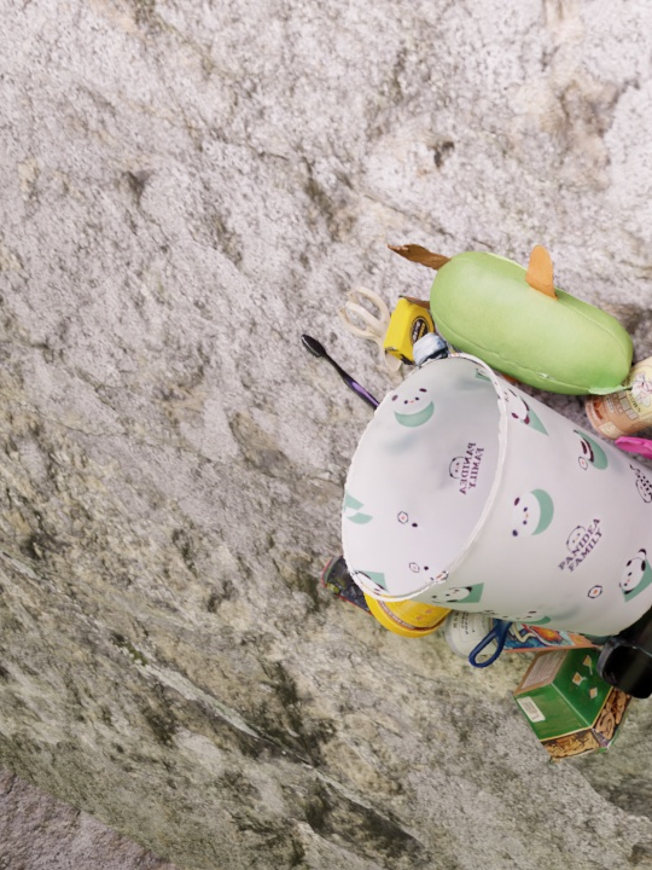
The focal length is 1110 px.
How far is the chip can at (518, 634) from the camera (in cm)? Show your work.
Edge pixels: (441, 630), (596, 647)
Real span parallel to the image plane ≈ 18.8 cm
Span in pixels = √((596 - 441)² + (647 - 630)²) = 156 px
Depth = focal length × real span / span in pixels = 1110 × 18.8 / 156 = 133.8 cm
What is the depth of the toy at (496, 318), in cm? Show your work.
Edge pixels: (389, 246), (623, 388)
Real span parallel to the image plane ≈ 24.9 cm
Span in pixels = √((623 - 389)² + (388 - 246)²) = 274 px
Depth = focal length × real span / span in pixels = 1110 × 24.9 / 274 = 100.9 cm
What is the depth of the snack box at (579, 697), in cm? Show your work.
Edge pixels: (539, 652), (606, 747)
Real span parallel to the image plane ≈ 14.5 cm
Span in pixels = √((606 - 539)² + (747 - 652)²) = 116 px
Depth = focal length × real span / span in pixels = 1110 × 14.5 / 116 = 138.8 cm
